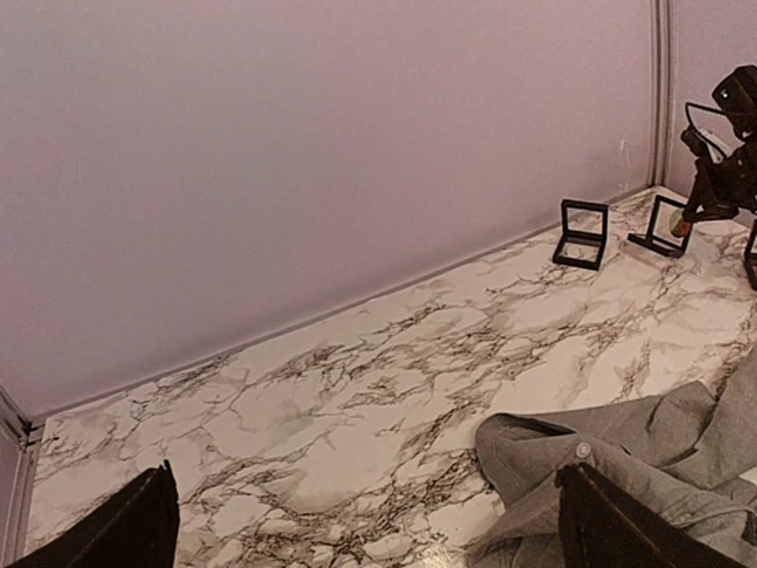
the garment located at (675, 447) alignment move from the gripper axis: 11 inches right / 8 inches down.
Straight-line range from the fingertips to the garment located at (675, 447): 15 inches.
